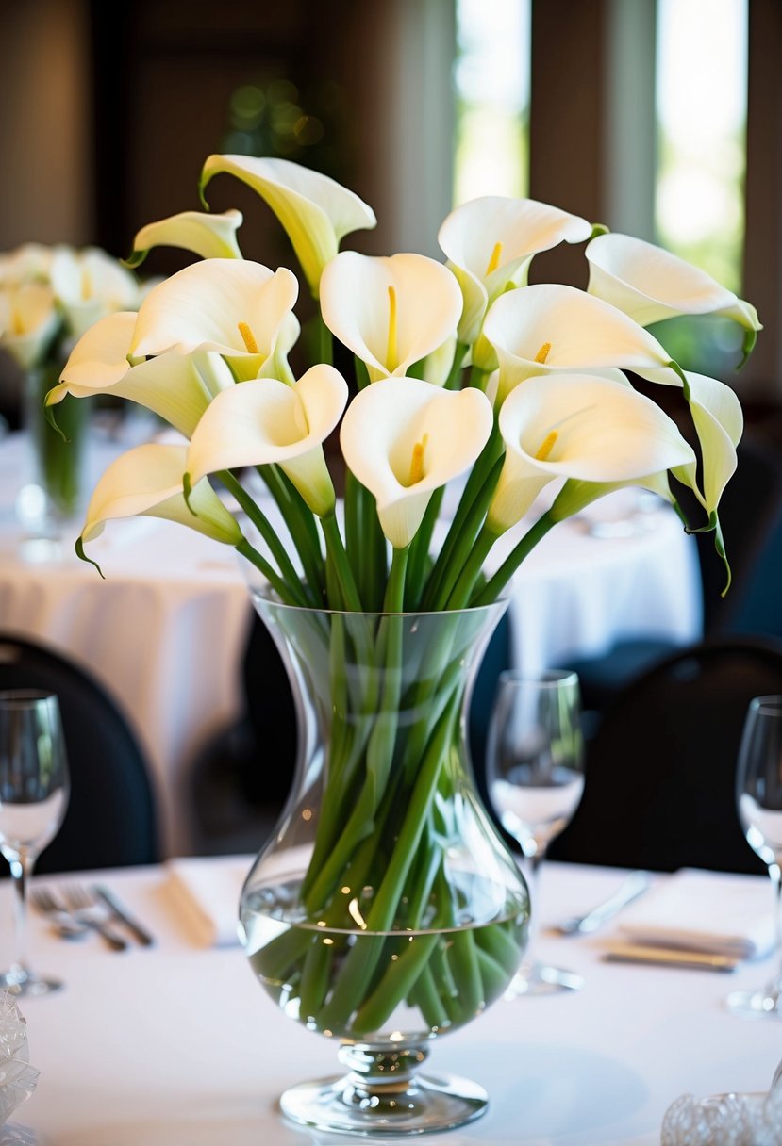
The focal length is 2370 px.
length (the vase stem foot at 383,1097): 12 cm.
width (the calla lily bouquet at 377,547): 47 cm.
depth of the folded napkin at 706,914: 170 cm.
